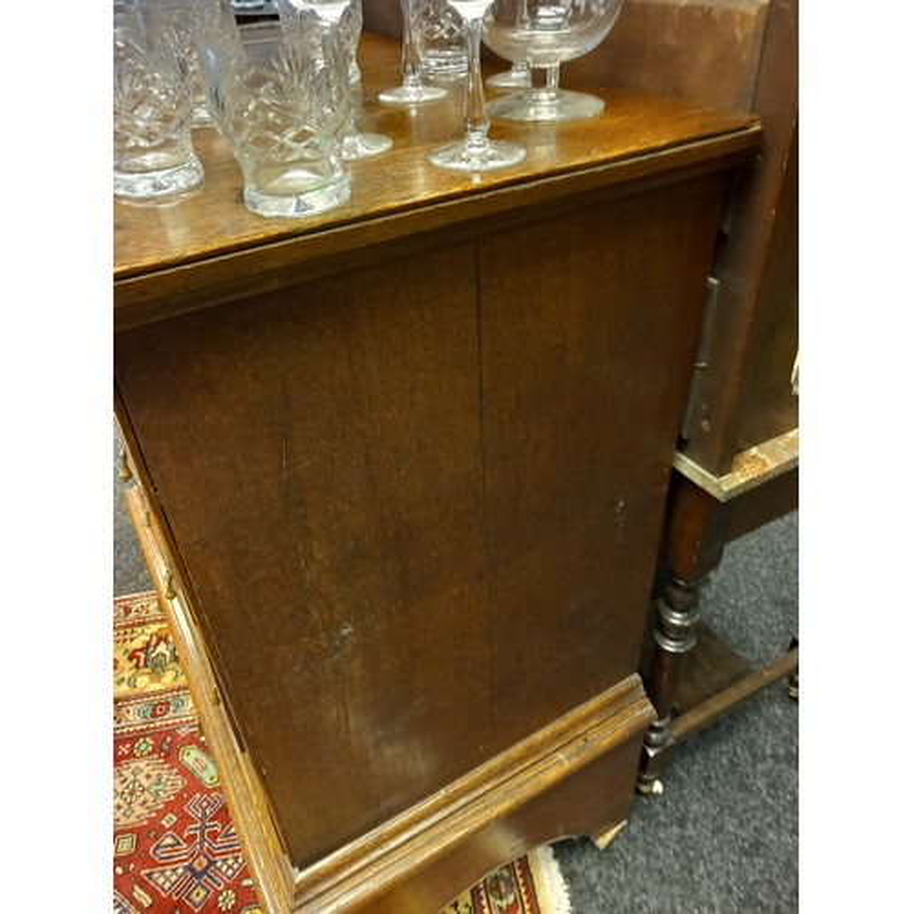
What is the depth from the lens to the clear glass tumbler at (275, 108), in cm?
43.0
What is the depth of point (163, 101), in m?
0.462
